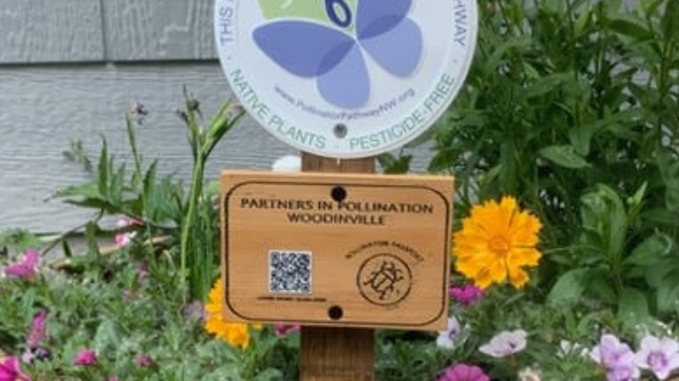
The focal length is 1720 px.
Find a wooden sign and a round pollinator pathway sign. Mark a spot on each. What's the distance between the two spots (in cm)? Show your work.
Wooden sign: at (336, 249), depth ≈ 129.2 cm
Round pollinator pathway sign: at (345, 18), depth ≈ 127.7 cm
Gap in the image plane ≈ 17.0 cm
Depth gap = 129.2 - 127.7 = 1.5 cm
Distance = √(gap in the image plane² + depth gap²) = √(17.0² + 1.5²) = 17.1 cm
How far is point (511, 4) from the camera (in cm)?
158.8
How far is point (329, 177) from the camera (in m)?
1.29
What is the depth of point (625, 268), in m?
1.52
